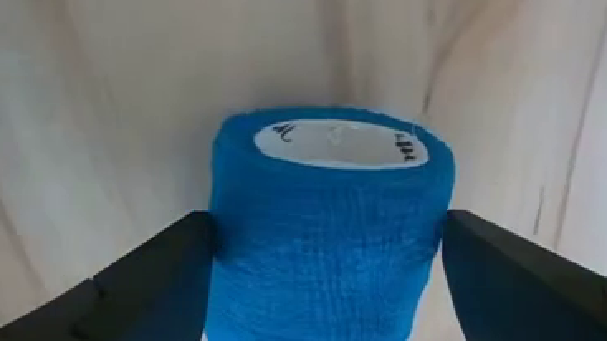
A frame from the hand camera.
In this image, how far are the gripper's fingertips from the blue roll located at 328,244 in m? Leave out the unit.

0.013

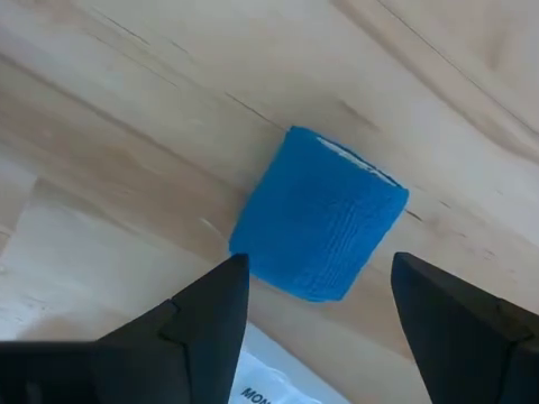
In this image, how far are the gripper's fingertips from the blue block in m? Leave out the unit.

0.021

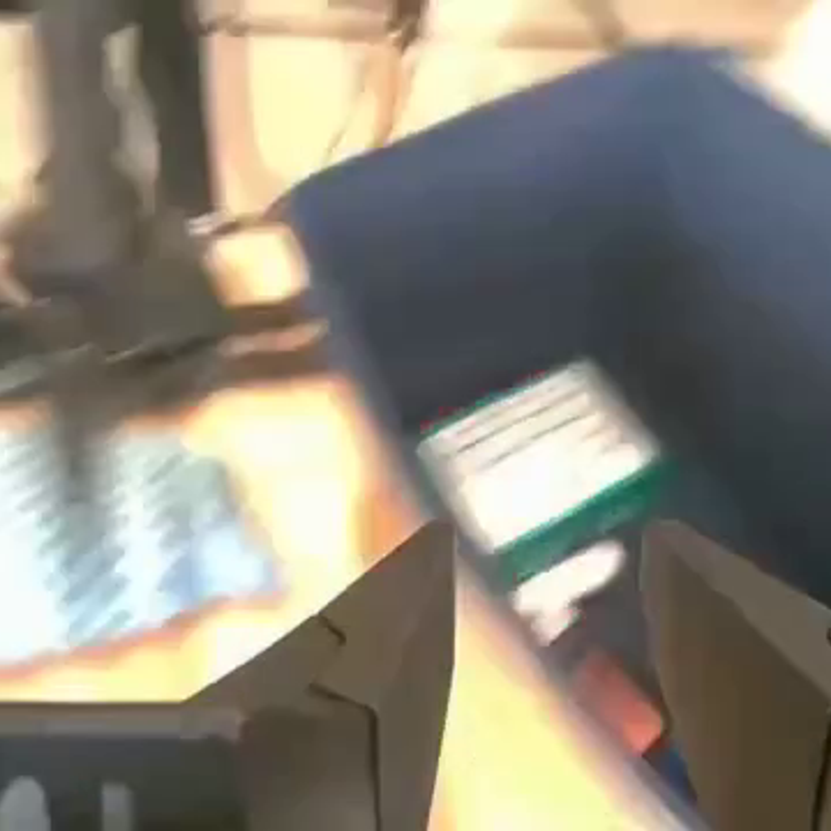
In this image, how far are the gripper's fingertips from the box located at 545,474 in m? Leave out the unit.

0.426

